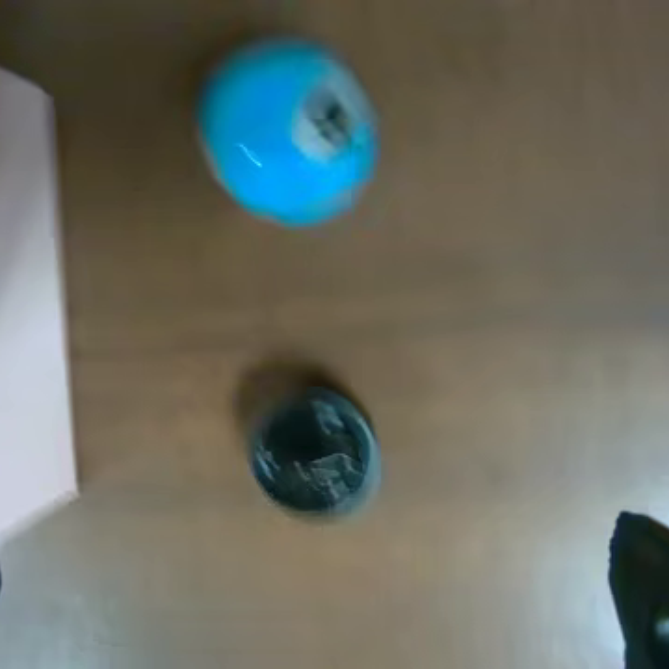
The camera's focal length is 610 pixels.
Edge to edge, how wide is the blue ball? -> 5.8 cm
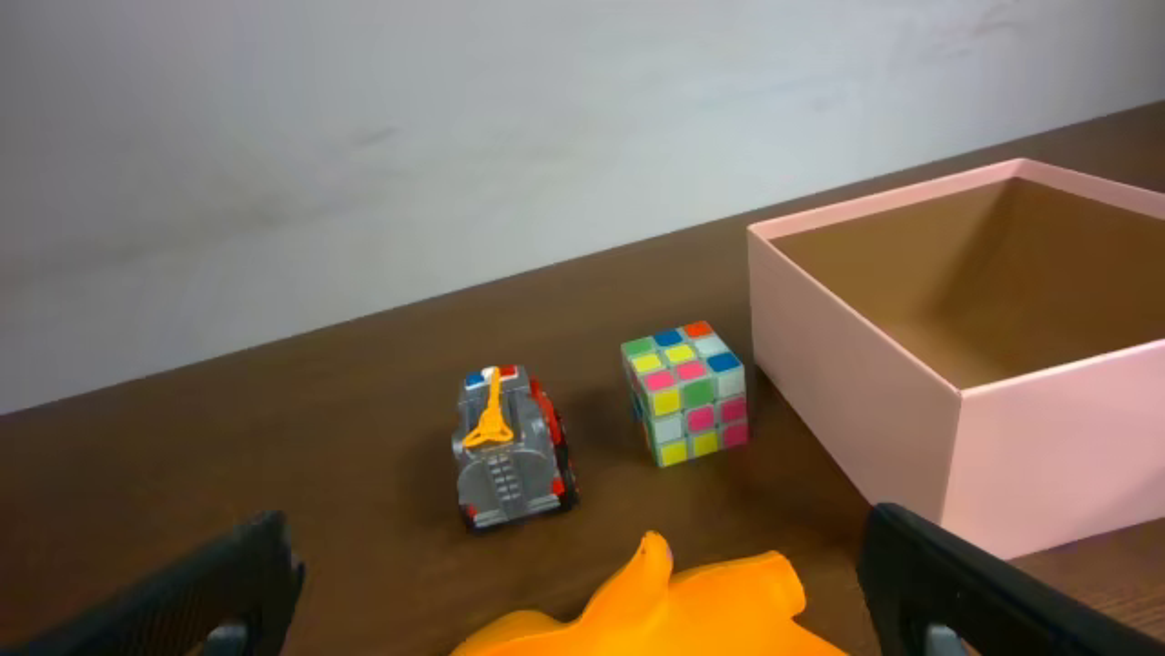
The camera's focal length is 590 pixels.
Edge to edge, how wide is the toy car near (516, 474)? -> 6.1 cm
